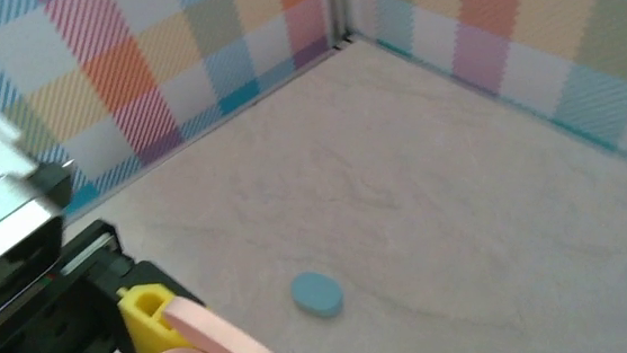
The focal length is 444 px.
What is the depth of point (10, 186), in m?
0.151
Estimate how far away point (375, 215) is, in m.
0.565
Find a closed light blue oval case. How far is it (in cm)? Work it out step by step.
Pixel: (318, 294)
Opposite edges: (292, 295), (342, 295)
Size in pixels = 342 - 292 = 50 px
Actual size ≈ 5.6 cm
Depth = focal length · actual size / size in pixels = 444 · 5.6 / 50 = 49.7 cm
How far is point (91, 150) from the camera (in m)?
0.706
